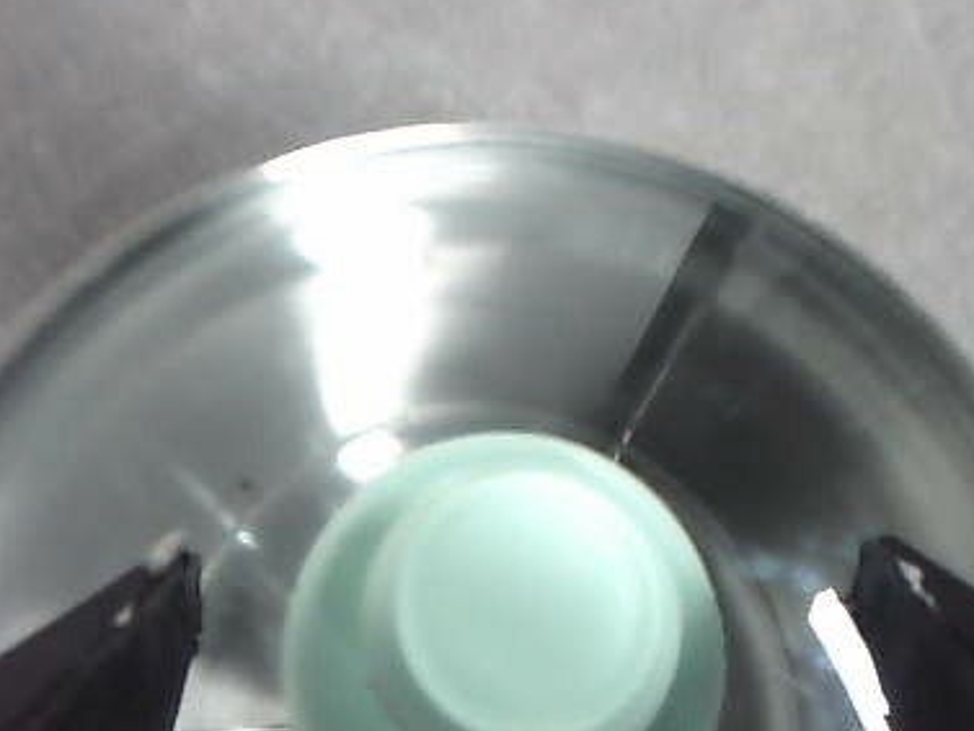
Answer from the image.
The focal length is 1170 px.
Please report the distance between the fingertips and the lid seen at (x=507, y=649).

0.6in

